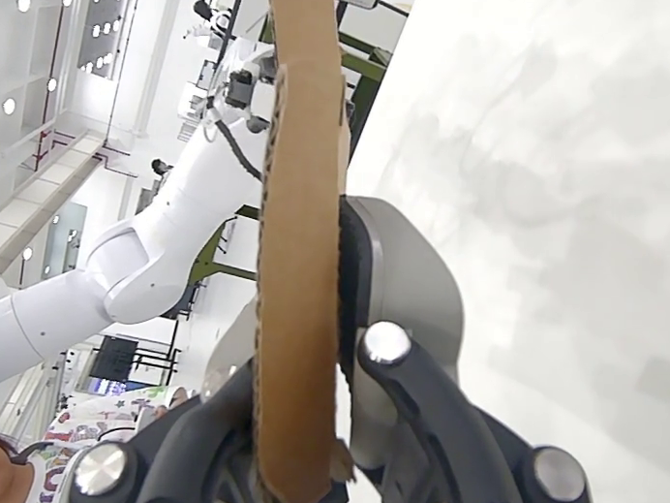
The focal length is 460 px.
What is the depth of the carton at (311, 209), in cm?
9.7
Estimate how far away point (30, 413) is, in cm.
443.8
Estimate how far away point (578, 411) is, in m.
0.252
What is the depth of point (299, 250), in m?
0.089
